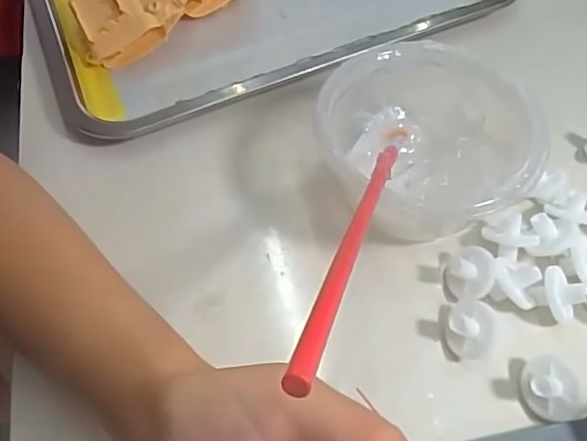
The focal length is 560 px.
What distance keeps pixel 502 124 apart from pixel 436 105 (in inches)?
1.60

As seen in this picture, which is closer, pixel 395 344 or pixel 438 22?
pixel 395 344

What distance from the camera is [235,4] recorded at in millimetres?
422

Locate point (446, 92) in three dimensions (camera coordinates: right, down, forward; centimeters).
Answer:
(9.0, -7.6, 33.2)

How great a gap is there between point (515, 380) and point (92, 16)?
0.345 m

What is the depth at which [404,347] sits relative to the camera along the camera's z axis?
296 millimetres

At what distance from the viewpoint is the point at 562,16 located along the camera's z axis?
0.429 metres

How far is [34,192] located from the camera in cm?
27.7

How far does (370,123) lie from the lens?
0.341m

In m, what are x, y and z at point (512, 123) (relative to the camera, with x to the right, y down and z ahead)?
(0.119, -0.054, 0.311)

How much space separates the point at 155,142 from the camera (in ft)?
1.177

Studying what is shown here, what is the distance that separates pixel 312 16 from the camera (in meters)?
0.420

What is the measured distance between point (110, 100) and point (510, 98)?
0.261 metres

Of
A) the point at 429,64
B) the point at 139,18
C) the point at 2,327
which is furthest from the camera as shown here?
the point at 139,18

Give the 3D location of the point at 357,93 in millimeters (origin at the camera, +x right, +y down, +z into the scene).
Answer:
(37, -75, 324)

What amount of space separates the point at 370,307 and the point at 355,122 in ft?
0.355

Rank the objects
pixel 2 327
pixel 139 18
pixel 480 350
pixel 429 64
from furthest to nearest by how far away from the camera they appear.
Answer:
pixel 139 18, pixel 429 64, pixel 480 350, pixel 2 327

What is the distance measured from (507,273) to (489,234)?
0.088 feet

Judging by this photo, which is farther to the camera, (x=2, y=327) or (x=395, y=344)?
(x=395, y=344)

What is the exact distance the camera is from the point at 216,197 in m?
0.341

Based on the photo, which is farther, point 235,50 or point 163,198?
point 235,50

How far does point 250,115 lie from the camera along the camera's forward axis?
0.369 metres
